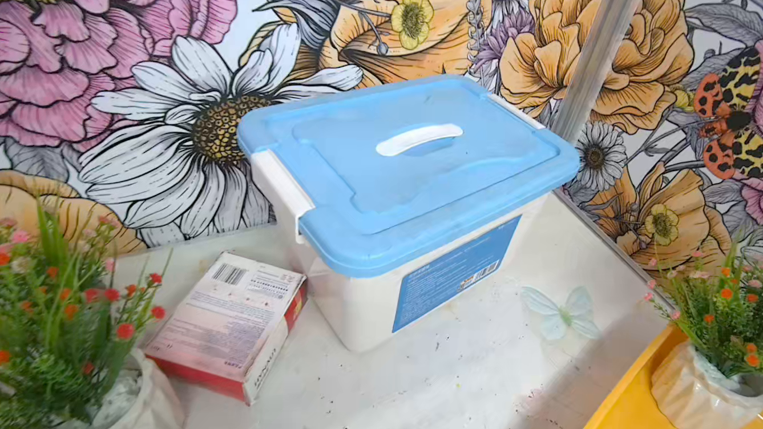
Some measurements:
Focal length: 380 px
Someone named the side of the blue lid that the potted gypsophila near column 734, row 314 is on and got it right. Which side did they name, right or left?
A: left
B: right
B
If you sort the potted gypsophila and the blue lid by x ascending, which is at index 0, the potted gypsophila or the blue lid?
A: the blue lid
B: the potted gypsophila
A
After applying np.flipud to the image, which would appear higher, the blue lid or the potted gypsophila?
A: the potted gypsophila
B: the blue lid
A
